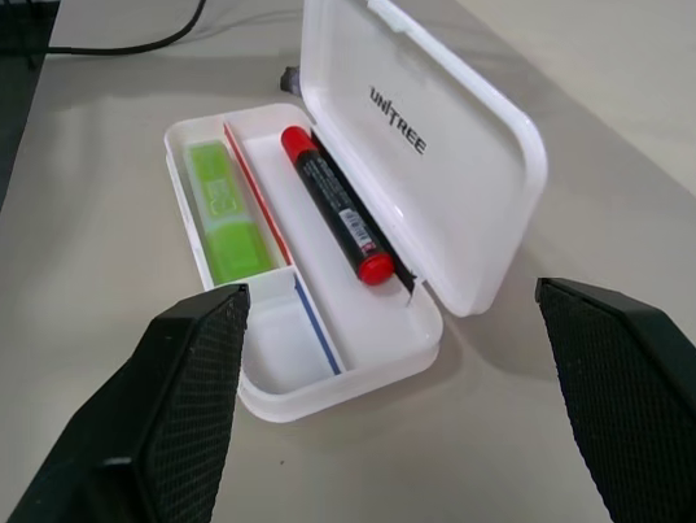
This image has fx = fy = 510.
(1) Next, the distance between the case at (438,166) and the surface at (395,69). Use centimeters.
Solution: 4.9 centimeters
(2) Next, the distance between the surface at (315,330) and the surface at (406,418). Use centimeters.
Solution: 5.4 centimeters
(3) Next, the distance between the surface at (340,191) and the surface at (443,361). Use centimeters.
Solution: 10.1 centimeters
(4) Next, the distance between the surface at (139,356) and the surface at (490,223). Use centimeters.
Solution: 13.6 centimeters
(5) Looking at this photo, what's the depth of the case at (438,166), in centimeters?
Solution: 20.6 centimeters
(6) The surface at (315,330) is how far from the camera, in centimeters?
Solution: 22.2 centimeters
